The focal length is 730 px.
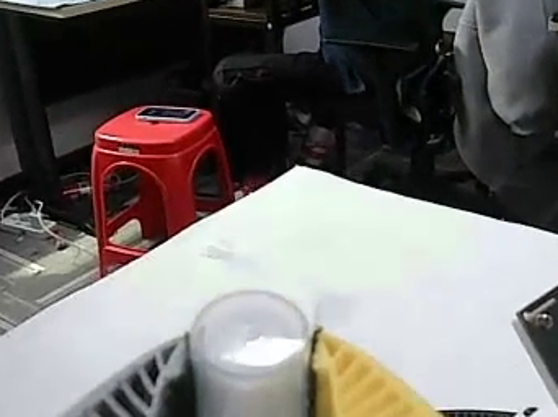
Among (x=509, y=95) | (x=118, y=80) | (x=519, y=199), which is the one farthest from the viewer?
(x=118, y=80)

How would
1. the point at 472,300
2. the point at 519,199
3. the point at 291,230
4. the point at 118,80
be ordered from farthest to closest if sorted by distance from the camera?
1. the point at 118,80
2. the point at 519,199
3. the point at 291,230
4. the point at 472,300

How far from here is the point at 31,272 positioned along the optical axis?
1.849 metres

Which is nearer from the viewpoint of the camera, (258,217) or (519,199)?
(258,217)

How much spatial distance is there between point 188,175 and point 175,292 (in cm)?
108.7

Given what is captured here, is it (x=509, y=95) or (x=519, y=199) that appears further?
(x=519, y=199)

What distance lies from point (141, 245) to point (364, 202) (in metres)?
1.244

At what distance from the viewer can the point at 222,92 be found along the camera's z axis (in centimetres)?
173.2

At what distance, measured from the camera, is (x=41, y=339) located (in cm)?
55.3

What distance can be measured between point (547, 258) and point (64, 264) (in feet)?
4.885

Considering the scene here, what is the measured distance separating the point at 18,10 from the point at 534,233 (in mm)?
1607

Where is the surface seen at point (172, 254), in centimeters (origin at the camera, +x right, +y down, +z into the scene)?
(-9.4, 4.1, 64.8)

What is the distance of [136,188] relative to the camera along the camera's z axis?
184.2cm

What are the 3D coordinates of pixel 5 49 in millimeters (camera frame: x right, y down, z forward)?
(-734, -428, 1970)

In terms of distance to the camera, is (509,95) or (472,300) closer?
(472,300)

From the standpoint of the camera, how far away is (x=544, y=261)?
60.3cm

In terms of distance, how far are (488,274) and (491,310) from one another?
48 mm

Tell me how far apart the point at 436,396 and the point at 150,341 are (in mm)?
208

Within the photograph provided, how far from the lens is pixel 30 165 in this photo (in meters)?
2.086

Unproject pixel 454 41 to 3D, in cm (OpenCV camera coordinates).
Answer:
(40.0, -38.2, 167.4)

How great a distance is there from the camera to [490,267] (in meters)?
0.600

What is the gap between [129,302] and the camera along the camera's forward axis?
588mm

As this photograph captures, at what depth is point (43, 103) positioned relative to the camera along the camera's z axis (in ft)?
6.750
